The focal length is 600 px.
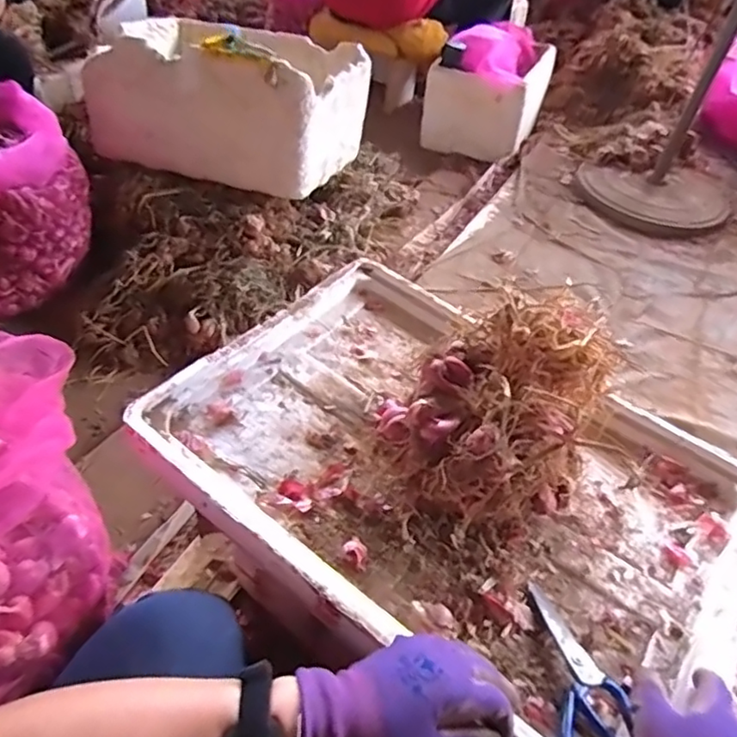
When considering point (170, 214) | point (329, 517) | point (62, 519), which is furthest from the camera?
point (170, 214)

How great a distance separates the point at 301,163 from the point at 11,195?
1.878 ft

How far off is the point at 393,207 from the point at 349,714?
141.3cm

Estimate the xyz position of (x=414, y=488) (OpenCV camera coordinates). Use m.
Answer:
(0.044, 0.116, 0.581)

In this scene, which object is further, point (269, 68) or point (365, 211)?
point (365, 211)

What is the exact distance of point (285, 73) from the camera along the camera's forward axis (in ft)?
3.916

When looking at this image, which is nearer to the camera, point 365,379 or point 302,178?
point 365,379

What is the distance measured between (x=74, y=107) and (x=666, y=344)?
1.529m

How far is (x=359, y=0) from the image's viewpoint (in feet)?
6.608

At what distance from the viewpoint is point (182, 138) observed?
138.6cm

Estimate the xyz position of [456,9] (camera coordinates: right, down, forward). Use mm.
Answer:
(294, -1219, 2065)

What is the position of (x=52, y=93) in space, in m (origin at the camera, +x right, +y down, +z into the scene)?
(-0.795, -0.692, 1.463)

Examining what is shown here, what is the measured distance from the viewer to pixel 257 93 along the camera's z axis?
1.243 meters

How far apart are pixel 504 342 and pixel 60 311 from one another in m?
1.171

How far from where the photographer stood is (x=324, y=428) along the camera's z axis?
0.644 meters

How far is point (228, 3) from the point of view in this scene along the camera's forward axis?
243.0 centimetres

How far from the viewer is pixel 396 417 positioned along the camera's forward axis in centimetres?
58.7

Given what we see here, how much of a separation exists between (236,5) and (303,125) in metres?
1.647

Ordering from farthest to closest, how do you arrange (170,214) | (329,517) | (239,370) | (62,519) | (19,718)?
(170,214), (239,370), (329,517), (62,519), (19,718)

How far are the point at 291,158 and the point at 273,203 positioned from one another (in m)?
0.151

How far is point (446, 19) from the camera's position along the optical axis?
2.075m

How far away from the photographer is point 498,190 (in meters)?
1.805
